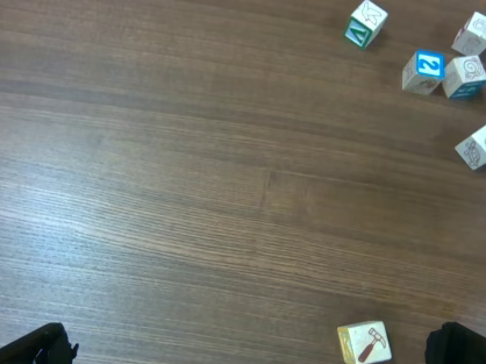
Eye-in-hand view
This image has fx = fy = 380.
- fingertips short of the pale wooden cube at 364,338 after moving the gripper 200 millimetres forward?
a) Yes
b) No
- b) No
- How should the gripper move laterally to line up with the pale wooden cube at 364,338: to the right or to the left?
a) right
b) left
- a) right
